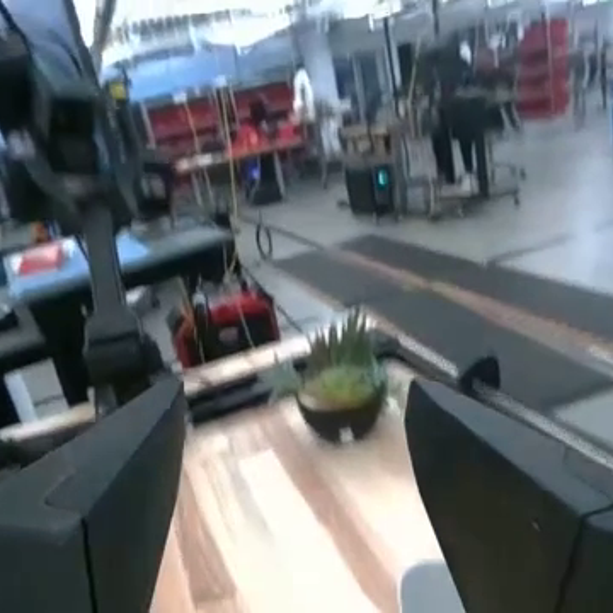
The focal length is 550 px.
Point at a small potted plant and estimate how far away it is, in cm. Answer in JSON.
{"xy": [338, 385], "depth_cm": 61.3}
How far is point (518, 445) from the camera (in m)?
0.075
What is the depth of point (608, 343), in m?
2.369
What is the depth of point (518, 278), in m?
3.245
